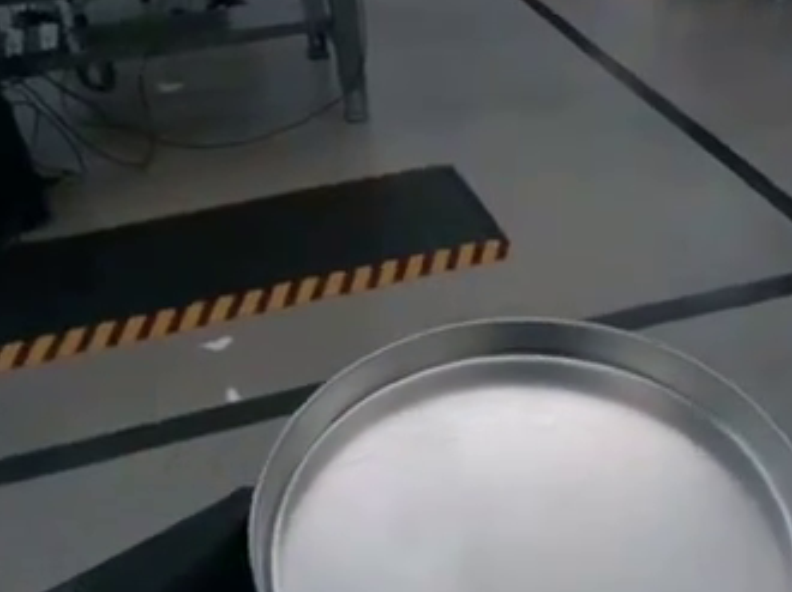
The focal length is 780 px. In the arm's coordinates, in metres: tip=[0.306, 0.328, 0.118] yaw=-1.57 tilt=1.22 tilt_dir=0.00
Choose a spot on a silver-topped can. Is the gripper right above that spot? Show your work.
Silver-topped can: at (538, 538)
Going straight down, the gripper lands at: (538, 537)
Offset right in the image ≈ -0.002 m
Offset up in the image ≈ -0.009 m
Image right, in the arm's axes = (cos(yaw), sin(yaw)) = (cos(-1.57), sin(-1.57)) = (0.001, -1.000)
Image up, in the arm's axes = (-sin(yaw), cos(yaw)) = (1.000, 0.001)
Move = offset right · image right + offset up · image up = -0.002 · (0.001, -1.000) + (-0.009) · (1.000, 0.001) = (-0.009, 0.002) m
Target = tip + move = (0.306, 0.328) + (-0.009, 0.002) = (0.297, 0.330) m
Distance to move = √((-0.009)² + 0.002²) = 0.009 m
Lined up (within 0.02 m)? 0.009 < 0.02, so yes
